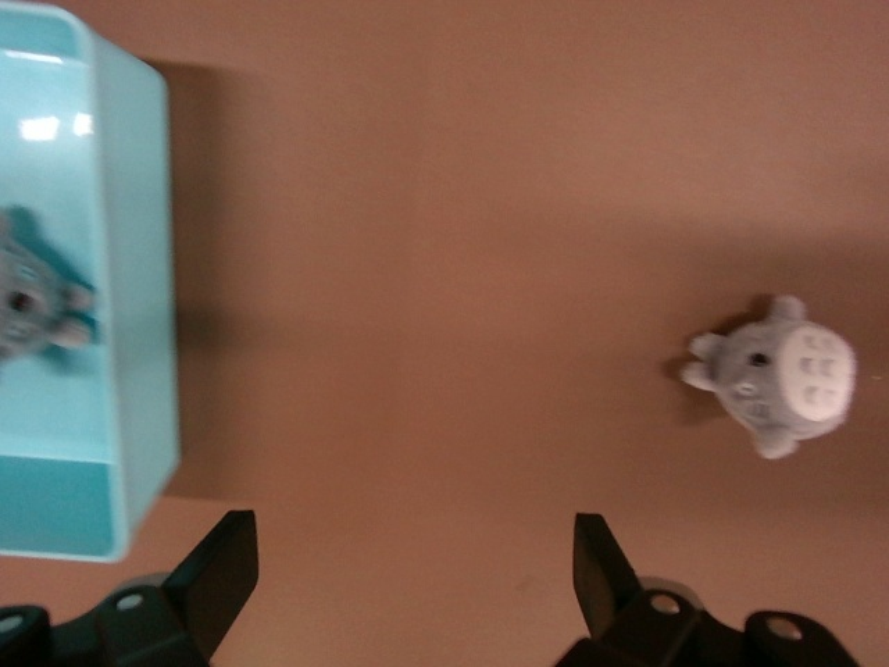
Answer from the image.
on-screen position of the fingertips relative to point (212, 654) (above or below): Above
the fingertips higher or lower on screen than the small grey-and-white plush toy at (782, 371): Lower
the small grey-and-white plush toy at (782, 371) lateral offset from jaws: Right: 241 mm
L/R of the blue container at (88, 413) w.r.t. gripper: Left
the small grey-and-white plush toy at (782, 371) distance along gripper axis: 209 mm
